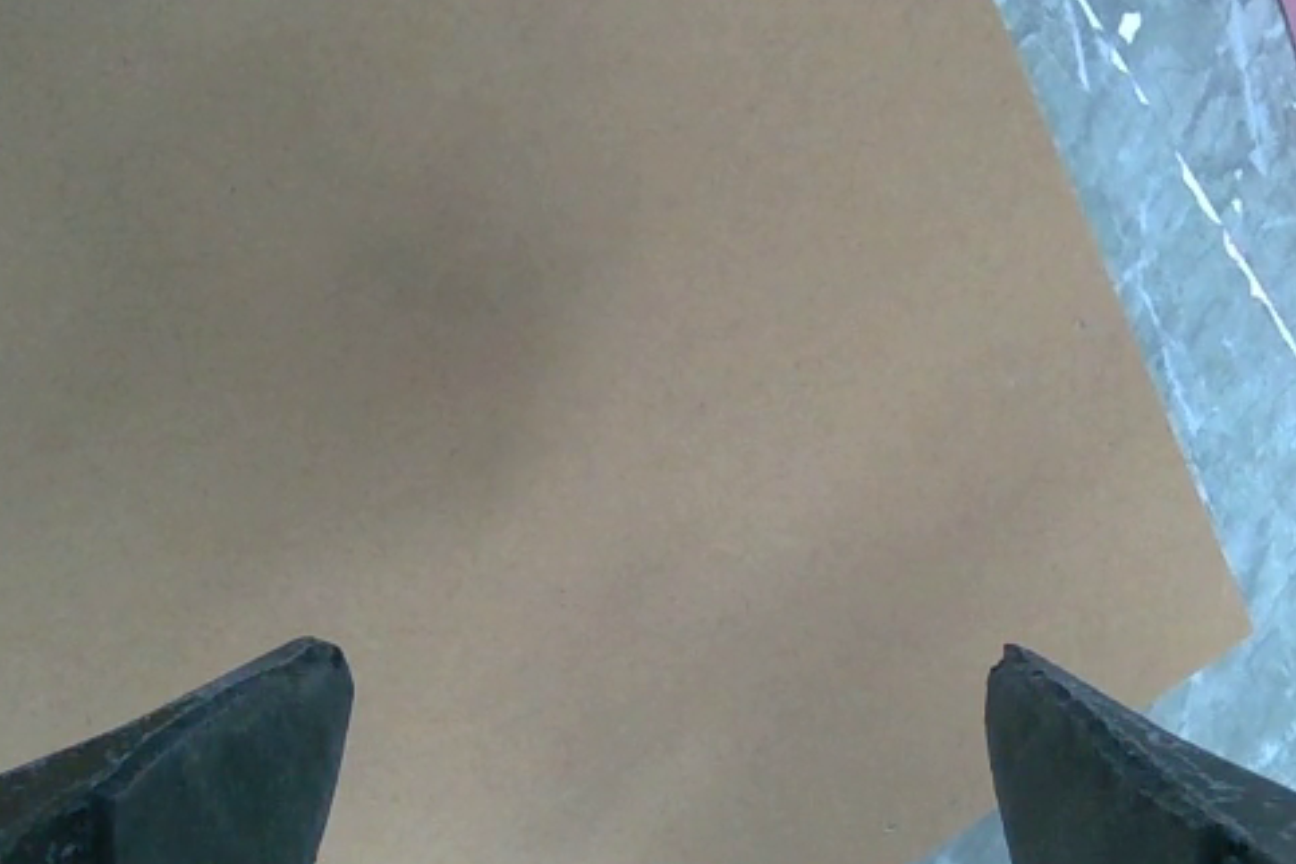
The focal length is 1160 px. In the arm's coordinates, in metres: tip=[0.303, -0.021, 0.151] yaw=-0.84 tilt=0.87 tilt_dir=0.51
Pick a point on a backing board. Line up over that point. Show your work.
Backing board: pixel (379, 277)
Where the gripper would land: (538, 570)
Offset right in the image ≈ -0.038 m
Offset up in the image ≈ 0.069 m
Image right, in the arm's axes = (cos(yaw), sin(yaw)) = (cos(-0.84), sin(-0.84)) = (0.667, -0.745)
Image up, in the arm's axes = (-sin(yaw), cos(yaw)) = (0.745, 0.667)
Move = offset right × image right + offset up × image up = -0.038 × (0.667, -0.745) + 0.069 × (0.745, 0.667) = (0.026, 0.074) m
Goal = tip + move = (0.303, -0.021) + (0.026, 0.074) = (0.329, 0.053) m
Length of the move = √(0.026² + 0.074²) = 0.078 m
Lined up before the move (within 0.02 m)? 0.078 ≥ 0.02, so no
